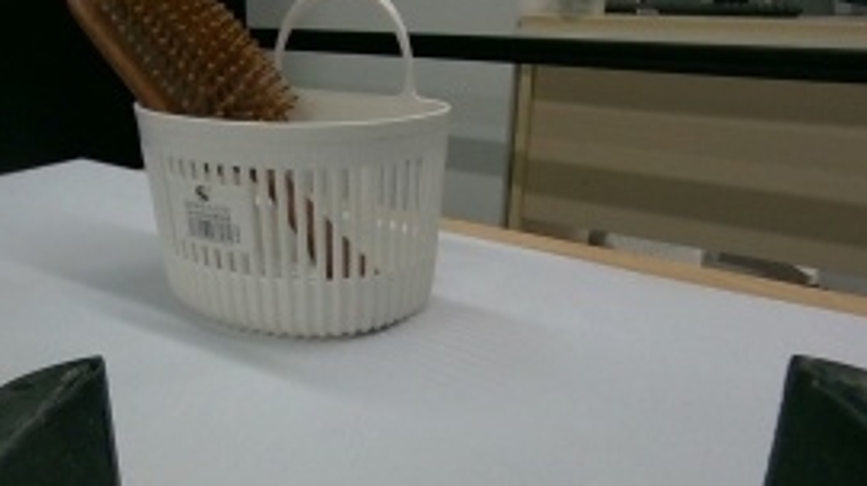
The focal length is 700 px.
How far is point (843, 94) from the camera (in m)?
1.151
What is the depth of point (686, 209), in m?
1.378
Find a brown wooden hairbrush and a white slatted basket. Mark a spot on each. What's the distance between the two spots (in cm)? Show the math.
Brown wooden hairbrush: at (174, 36), depth ≈ 35.5 cm
White slatted basket: at (302, 244), depth ≈ 31.0 cm
Difference in the image plane ≈ 13.4 cm
Depth difference = 35.5 − 31.0 = 4.5 cm
Straight-line distance = √(difference in the image plane² + depth difference²) = √(13.4² + 4.5²) = 14.1 cm
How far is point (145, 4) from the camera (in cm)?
35.6
